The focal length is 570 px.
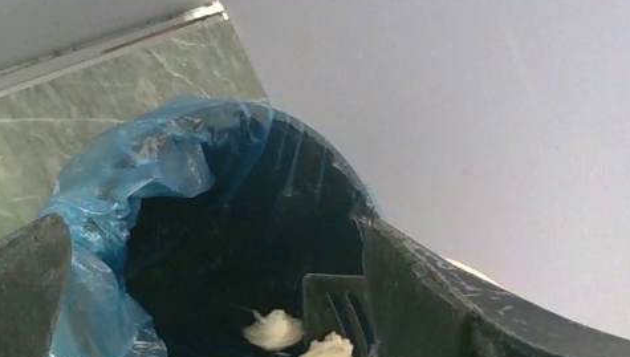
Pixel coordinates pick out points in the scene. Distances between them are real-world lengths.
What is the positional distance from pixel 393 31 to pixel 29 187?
0.402 metres

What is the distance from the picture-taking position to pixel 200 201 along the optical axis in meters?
0.459

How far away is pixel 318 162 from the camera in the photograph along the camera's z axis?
41.4 centimetres

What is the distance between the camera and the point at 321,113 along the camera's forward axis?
72.0cm

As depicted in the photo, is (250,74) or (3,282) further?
(250,74)

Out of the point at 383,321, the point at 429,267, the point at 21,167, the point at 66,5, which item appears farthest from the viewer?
the point at 21,167

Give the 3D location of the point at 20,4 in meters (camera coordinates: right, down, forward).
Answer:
(-0.213, -0.126, 0.385)

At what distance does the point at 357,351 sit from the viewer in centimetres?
30.1

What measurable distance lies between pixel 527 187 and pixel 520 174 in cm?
1.5

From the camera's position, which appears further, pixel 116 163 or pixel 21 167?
pixel 21 167

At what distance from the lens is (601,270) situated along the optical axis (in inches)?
23.47

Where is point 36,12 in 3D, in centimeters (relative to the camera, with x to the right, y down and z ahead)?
(-21.9, -13.1, 42.1)

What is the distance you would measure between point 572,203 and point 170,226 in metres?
0.382

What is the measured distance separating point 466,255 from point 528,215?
9.4 cm

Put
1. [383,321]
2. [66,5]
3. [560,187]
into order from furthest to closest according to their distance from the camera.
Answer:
[560,187], [66,5], [383,321]

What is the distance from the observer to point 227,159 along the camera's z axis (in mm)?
402

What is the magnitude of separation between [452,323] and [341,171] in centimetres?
32.6

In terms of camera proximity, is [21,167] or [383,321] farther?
[21,167]

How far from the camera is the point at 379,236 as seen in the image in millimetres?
138

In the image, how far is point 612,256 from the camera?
0.585 m

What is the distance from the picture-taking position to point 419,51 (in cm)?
60.8

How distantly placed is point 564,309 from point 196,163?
1.538ft

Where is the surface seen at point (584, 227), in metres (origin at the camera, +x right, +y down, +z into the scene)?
(0.255, 0.046, 0.588)
